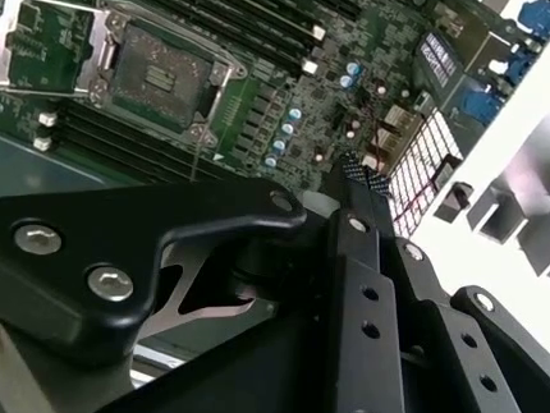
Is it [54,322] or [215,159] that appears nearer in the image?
[54,322]

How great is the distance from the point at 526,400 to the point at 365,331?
3.9cm

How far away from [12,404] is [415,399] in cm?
6.2

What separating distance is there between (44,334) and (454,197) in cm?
17.5

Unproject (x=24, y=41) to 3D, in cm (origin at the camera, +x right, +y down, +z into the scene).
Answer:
(-16.5, -10.9, 35.1)

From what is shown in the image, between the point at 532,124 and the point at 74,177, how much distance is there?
1.021 feet

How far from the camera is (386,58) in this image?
0.330 meters

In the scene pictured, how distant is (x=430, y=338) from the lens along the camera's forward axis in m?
0.093

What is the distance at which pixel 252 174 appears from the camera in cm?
38.1

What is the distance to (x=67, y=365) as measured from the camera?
73 mm

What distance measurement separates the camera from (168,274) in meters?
0.098

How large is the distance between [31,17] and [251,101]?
15.0 cm

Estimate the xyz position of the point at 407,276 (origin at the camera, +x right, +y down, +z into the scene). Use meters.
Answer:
(0.029, 0.016, 0.110)

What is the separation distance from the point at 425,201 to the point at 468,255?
223mm

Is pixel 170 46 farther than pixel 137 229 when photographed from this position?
Yes

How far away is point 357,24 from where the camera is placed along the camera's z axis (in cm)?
32.1

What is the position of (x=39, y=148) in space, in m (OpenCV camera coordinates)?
(-0.164, -0.040, 0.369)

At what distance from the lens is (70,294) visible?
7.0cm

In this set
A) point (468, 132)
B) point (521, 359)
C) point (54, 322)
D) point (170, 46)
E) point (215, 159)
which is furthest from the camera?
point (215, 159)

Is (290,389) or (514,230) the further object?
(514,230)

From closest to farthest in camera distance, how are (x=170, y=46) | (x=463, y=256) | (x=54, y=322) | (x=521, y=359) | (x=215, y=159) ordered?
1. (x=54, y=322)
2. (x=521, y=359)
3. (x=170, y=46)
4. (x=215, y=159)
5. (x=463, y=256)

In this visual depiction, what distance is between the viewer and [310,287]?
0.109 metres

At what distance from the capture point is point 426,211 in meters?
0.216
